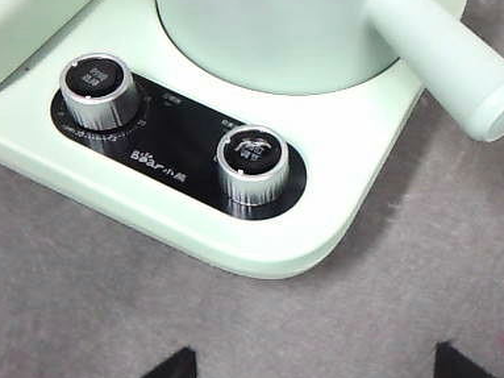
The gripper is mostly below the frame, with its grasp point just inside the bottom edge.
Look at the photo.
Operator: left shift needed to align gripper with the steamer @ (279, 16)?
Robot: yes
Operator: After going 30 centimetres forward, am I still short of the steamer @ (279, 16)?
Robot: no
